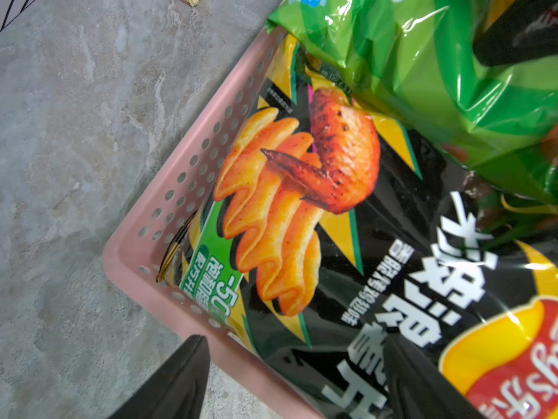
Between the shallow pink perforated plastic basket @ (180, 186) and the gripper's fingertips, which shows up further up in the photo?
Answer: The shallow pink perforated plastic basket @ (180, 186).
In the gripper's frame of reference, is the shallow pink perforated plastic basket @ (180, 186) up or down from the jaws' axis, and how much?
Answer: Up 2.5 cm.
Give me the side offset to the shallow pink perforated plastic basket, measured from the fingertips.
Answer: Left 8.6 cm.
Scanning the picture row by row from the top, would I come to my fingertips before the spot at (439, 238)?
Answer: No.
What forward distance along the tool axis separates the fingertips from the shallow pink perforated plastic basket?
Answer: Approximately 10.3 cm.
